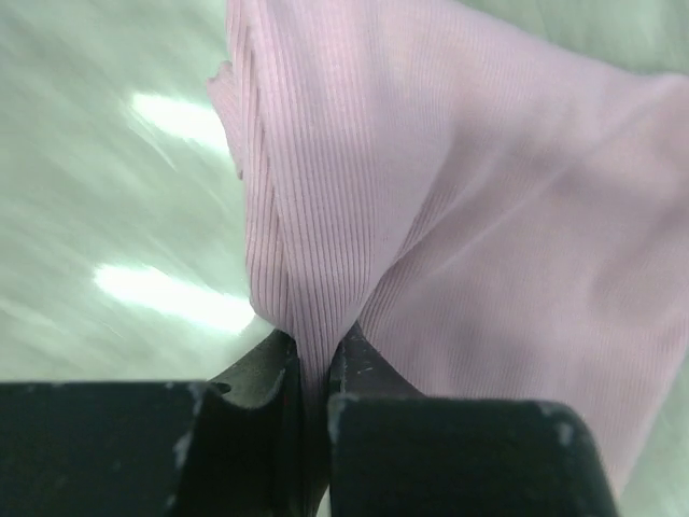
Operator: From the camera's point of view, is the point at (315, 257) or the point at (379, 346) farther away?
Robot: the point at (379, 346)
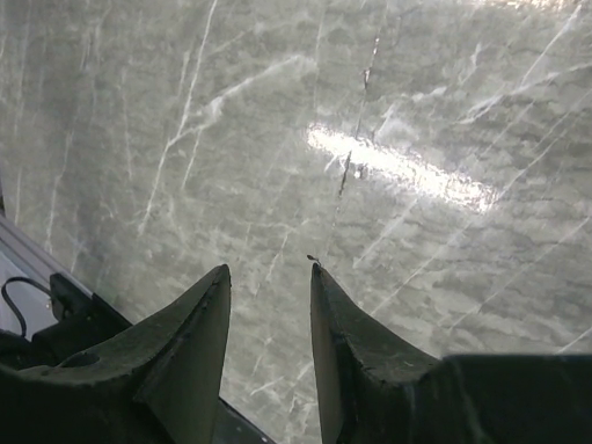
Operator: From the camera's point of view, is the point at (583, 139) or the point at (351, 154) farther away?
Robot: the point at (351, 154)
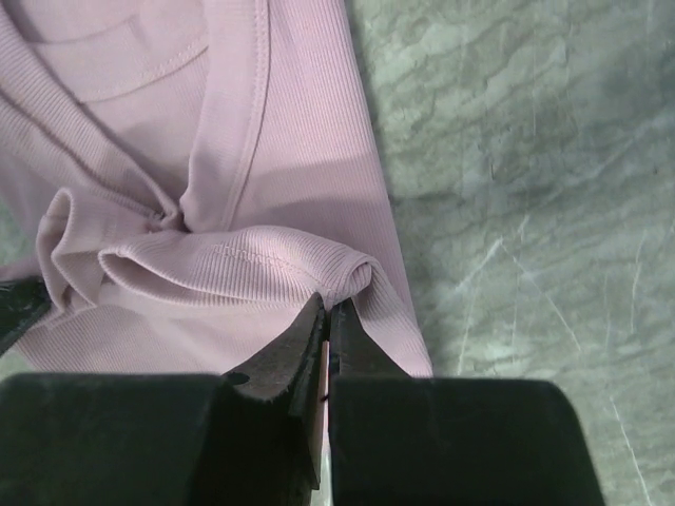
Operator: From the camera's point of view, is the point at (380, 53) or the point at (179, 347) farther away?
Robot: the point at (179, 347)
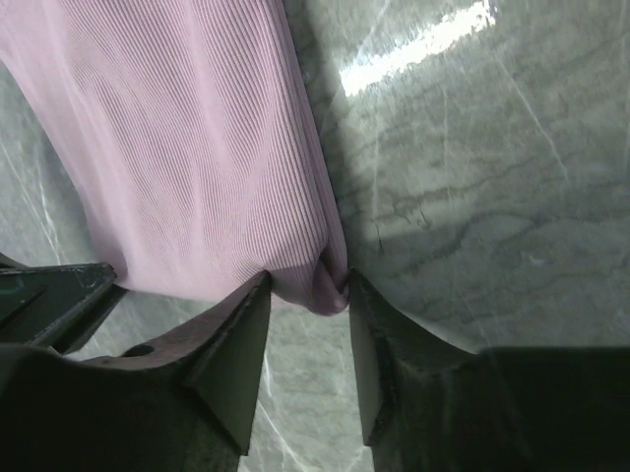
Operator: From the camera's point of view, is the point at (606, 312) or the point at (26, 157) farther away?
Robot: the point at (26, 157)
